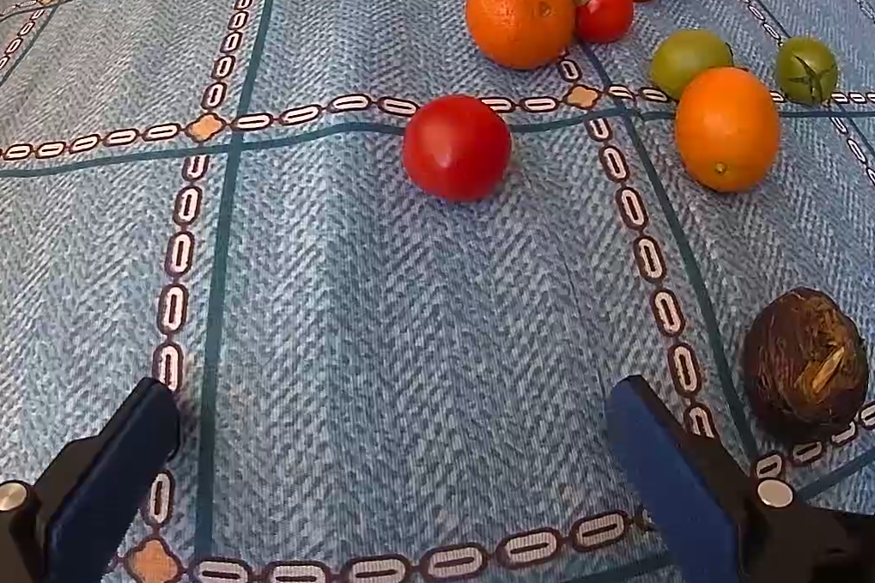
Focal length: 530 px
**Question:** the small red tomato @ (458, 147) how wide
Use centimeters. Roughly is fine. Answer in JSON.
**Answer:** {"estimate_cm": 3}

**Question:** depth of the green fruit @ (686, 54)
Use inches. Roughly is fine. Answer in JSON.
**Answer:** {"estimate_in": 6}

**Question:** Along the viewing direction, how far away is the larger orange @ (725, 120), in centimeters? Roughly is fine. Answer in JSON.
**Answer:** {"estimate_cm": 13}

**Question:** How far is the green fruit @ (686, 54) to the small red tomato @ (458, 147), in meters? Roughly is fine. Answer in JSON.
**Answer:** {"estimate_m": 0.10}

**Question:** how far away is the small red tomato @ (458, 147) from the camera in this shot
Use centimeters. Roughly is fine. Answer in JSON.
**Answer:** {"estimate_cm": 13}

